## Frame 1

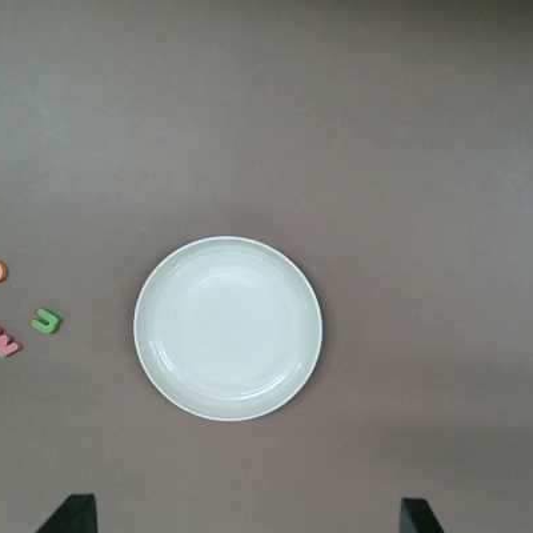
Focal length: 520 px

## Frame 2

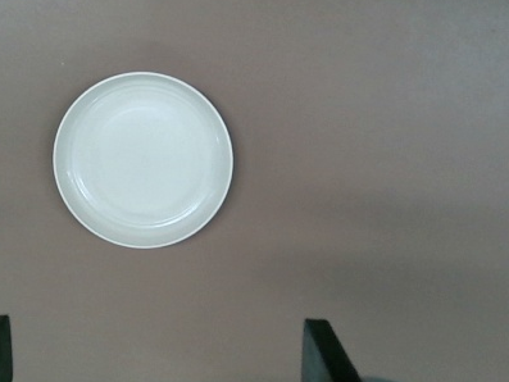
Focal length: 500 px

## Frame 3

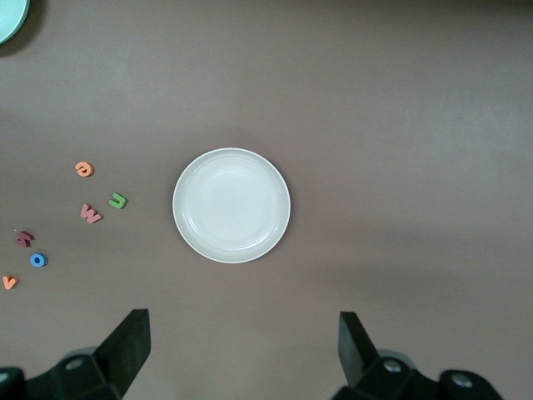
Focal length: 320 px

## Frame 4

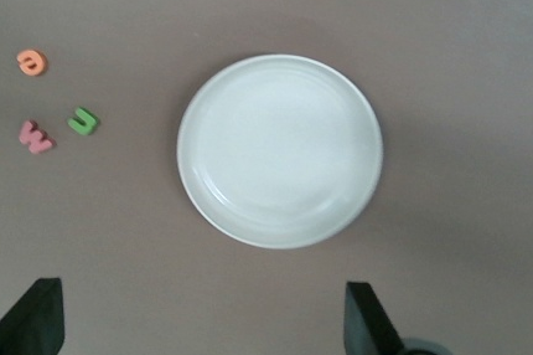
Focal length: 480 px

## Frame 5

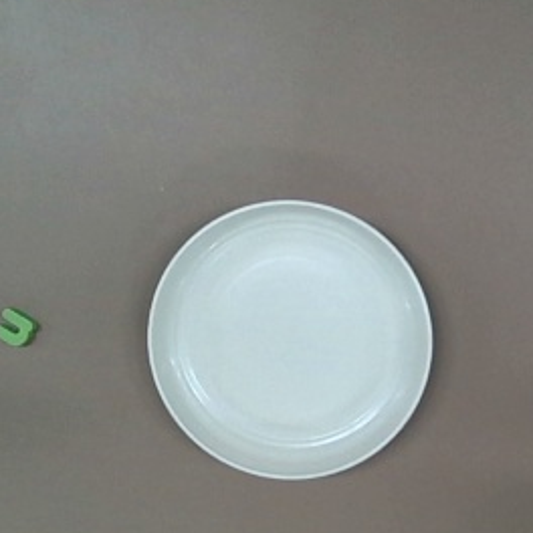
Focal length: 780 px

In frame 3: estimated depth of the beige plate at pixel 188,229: 56cm
